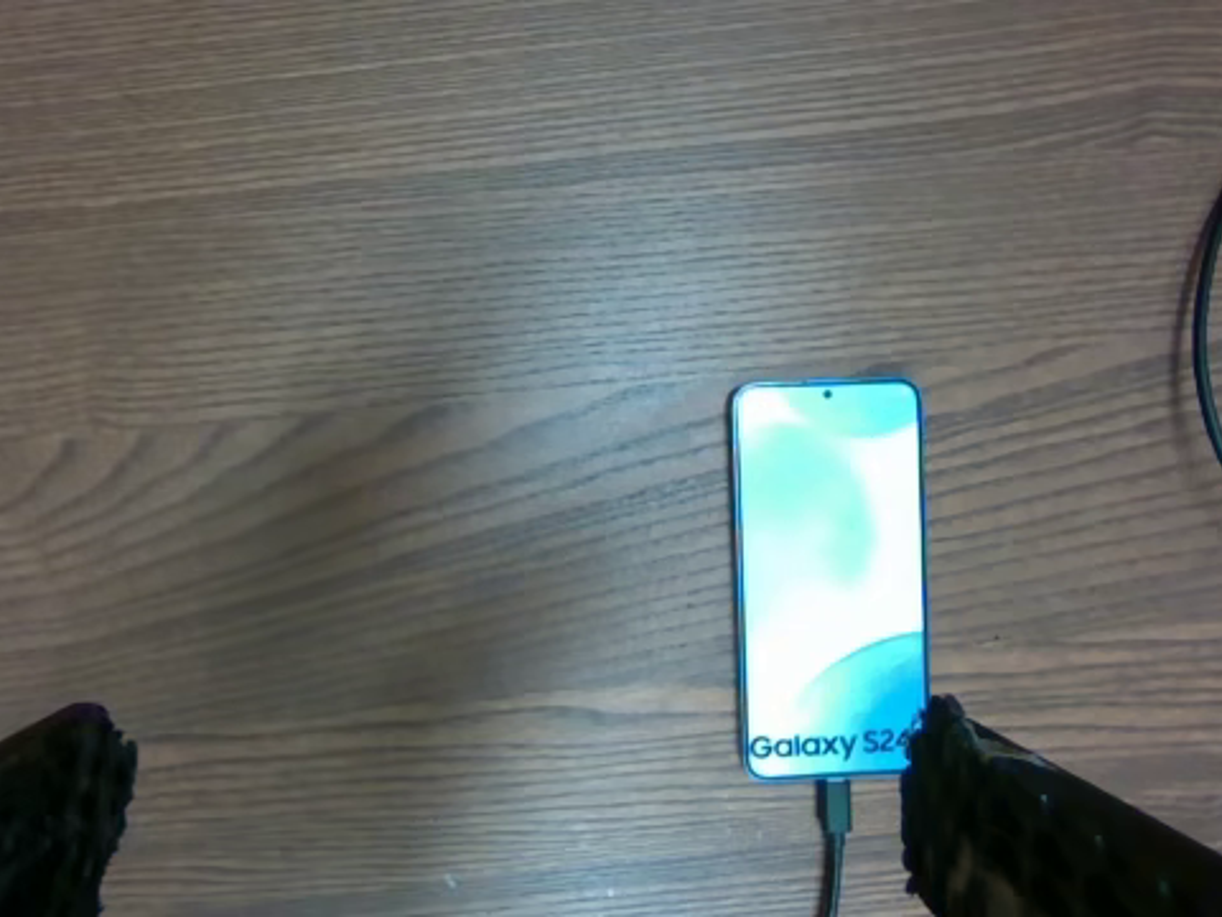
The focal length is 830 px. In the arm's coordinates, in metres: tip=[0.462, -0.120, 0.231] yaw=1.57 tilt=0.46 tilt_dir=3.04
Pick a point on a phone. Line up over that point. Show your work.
Phone: pixel (826, 434)
Going straight down, the gripper lands at: (494, 546)
Gap right in the image ~ 0.130 m
Gap up in the image ~ 0.046 m
Image right, in the arm's axes = (cos(yaw), sin(yaw)) = (cos(1.57), sin(1.57)) = (0.001, 1.000)
Image up, in the arm's axes = (-sin(yaw), cos(yaw)) = (-1.000, 0.001)
Move = gap right * image right + gap up * image up = 0.130 * (0.001, 1.000) + 0.046 * (-1.000, 0.001) = (-0.046, 0.130) m
Target = tip + move = (0.462, -0.120) + (-0.046, 0.130) = (0.416, 0.010) m
Length of the move = sqrt((-0.046)**2 + 0.130**2) = 0.138 m
Lined up before moving (within 0.02 m)? 0.138 >= 0.02, so no
